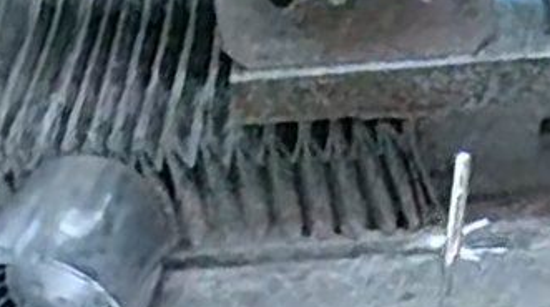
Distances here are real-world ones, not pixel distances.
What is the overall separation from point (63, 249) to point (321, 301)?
0.508 ft

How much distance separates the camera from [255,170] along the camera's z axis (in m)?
0.616

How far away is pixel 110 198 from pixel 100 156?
47 mm

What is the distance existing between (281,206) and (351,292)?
6.6cm

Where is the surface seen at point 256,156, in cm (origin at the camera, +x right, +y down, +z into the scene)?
(-1.0, 0.2, 60.8)

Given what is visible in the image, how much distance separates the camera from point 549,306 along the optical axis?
22.40 inches

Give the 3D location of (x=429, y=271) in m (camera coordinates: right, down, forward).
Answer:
(0.088, 0.067, 0.612)

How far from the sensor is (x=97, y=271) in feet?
1.700

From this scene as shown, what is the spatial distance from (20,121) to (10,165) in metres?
0.030

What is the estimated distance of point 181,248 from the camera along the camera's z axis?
25.42 inches

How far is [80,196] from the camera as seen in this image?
1.825ft

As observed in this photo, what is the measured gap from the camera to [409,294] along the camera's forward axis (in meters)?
0.596

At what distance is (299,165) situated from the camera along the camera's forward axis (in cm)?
61.0

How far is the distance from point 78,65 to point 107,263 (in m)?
0.188

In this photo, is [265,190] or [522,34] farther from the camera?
[265,190]

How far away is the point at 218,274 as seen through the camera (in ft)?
2.079

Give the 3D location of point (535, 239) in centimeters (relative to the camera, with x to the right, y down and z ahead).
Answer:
(15.1, 5.0, 62.0)

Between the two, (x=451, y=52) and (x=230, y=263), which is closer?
(x=451, y=52)

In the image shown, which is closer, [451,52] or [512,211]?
[451,52]

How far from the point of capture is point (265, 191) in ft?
2.051

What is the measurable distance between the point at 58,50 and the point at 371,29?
0.822ft
